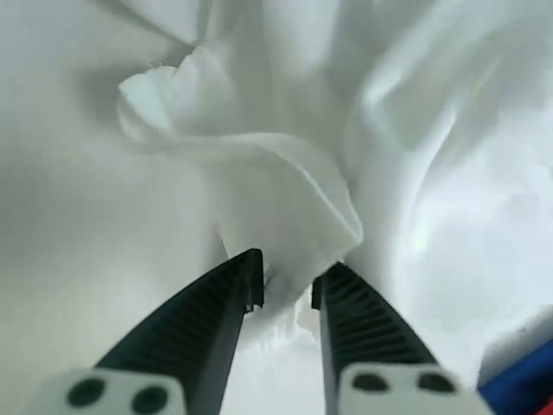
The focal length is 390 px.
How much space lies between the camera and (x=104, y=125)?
162mm

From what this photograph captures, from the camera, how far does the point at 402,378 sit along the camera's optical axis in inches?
3.05

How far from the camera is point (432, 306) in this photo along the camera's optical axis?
19.3 cm

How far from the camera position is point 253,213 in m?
0.158

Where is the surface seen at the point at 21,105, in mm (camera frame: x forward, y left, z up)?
(157, 106, 41)

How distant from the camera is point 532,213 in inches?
7.47

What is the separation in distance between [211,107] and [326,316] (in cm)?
9.4

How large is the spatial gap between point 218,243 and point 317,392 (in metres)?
0.090

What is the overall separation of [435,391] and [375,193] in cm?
9.1

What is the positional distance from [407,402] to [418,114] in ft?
0.378

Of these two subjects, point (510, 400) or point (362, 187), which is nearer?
point (362, 187)

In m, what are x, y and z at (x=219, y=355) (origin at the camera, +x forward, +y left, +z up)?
(0.097, 0.016, -0.037)

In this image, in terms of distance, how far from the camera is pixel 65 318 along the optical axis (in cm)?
17.3

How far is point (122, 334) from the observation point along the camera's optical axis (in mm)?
177

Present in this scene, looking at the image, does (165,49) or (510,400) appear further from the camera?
(510,400)

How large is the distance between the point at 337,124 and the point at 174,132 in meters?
0.064

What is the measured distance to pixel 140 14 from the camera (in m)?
0.157

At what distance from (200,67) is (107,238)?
0.083 m

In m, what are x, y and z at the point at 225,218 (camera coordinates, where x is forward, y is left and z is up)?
(0.167, 0.025, -0.004)

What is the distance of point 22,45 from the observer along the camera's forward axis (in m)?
0.153

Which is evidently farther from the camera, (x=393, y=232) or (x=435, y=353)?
(x=435, y=353)
